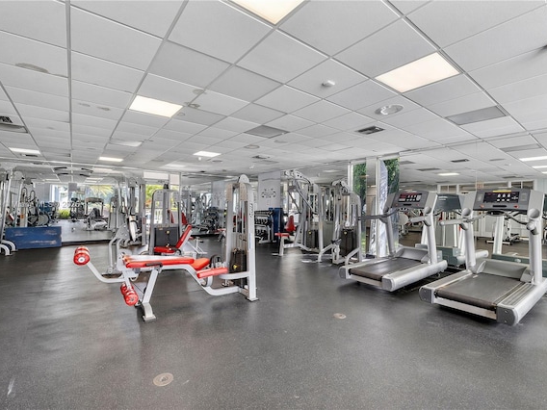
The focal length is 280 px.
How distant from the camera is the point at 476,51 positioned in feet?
8.43

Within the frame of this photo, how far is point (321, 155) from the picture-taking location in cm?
742

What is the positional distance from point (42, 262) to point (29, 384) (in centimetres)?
529

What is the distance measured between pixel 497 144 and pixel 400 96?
3609 millimetres

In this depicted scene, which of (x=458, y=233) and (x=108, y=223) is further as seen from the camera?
(x=108, y=223)

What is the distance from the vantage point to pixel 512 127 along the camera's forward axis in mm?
4718

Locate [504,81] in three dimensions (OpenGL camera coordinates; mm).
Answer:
(2479, 1332, -3119)

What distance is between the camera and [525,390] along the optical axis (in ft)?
6.95

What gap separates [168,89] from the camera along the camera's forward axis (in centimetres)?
342

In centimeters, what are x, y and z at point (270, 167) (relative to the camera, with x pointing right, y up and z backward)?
(-13, 129, -985)

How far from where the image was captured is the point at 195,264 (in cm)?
356

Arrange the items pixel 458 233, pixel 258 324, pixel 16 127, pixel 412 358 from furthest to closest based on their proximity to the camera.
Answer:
pixel 458 233, pixel 16 127, pixel 258 324, pixel 412 358

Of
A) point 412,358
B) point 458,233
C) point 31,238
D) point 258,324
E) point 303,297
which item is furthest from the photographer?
point 31,238

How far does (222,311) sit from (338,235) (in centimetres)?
408

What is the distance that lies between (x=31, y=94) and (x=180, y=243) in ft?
10.5

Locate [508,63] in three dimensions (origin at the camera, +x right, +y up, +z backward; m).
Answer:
(2.22, 1.34, -2.74)

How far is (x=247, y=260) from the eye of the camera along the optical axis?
13.0 ft

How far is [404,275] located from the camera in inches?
168

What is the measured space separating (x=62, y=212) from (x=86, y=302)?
19193mm

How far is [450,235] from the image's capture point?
20.3ft

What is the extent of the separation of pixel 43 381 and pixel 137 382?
690 mm

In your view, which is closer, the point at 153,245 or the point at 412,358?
the point at 412,358

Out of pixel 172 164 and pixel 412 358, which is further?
pixel 172 164
